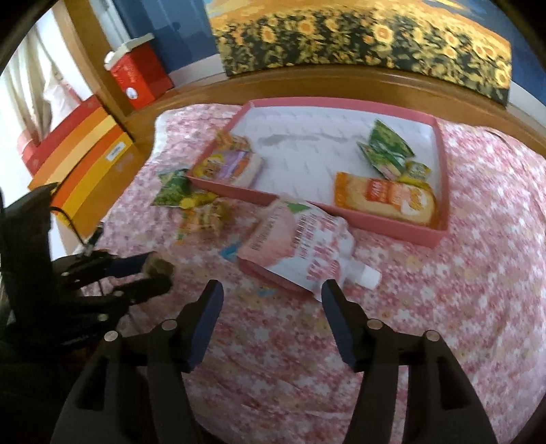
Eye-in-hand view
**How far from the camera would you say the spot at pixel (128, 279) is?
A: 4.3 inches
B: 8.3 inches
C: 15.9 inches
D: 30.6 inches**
B

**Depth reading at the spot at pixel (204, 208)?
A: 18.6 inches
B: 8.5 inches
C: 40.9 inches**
B

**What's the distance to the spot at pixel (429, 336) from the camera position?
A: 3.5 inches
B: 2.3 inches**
B

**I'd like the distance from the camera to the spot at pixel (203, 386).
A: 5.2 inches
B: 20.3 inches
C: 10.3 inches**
A

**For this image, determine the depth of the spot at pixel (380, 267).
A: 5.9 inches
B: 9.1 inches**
A

